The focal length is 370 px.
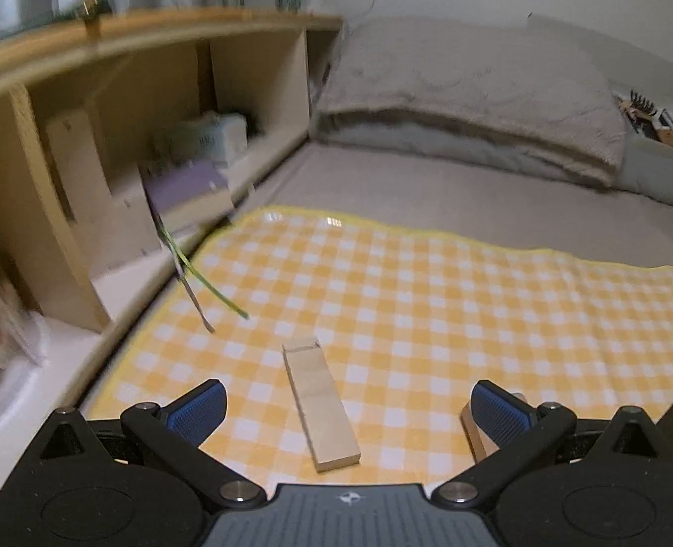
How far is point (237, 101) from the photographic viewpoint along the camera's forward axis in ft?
2.779

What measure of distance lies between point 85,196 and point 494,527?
0.444m

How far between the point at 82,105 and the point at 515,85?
0.781 m

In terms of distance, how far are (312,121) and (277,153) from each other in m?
0.169

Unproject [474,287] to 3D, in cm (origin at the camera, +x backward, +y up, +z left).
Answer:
(-44.1, -1.6, -17.1)

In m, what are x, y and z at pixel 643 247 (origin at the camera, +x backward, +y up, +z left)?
(-0.526, 0.061, -0.582)

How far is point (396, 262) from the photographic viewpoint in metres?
0.470

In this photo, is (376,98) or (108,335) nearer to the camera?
(108,335)

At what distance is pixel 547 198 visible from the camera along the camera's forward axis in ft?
2.206

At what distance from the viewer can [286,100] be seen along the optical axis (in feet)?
2.696

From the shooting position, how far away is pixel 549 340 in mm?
372

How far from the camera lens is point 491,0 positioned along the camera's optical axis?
81.6cm

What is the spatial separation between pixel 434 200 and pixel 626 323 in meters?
0.380

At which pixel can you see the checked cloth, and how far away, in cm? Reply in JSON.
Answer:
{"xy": [474, 311], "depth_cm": 40.7}

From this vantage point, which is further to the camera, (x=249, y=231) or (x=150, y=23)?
(x=249, y=231)

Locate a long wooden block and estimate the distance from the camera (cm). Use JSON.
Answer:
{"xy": [321, 408], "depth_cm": 27.9}

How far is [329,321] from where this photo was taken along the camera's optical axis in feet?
1.254

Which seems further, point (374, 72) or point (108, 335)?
point (374, 72)

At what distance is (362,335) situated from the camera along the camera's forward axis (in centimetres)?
36.9
